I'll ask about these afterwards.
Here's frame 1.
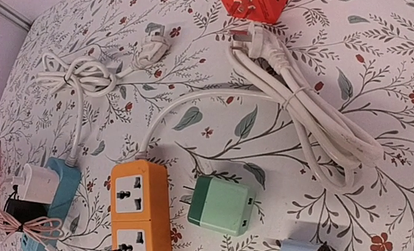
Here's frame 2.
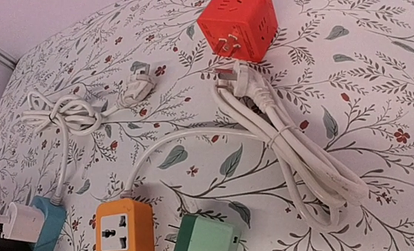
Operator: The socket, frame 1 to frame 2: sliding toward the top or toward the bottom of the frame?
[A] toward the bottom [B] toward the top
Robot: A
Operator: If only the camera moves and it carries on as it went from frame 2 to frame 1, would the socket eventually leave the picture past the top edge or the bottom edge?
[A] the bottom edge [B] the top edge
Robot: B
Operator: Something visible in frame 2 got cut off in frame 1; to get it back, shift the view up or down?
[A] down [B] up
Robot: B
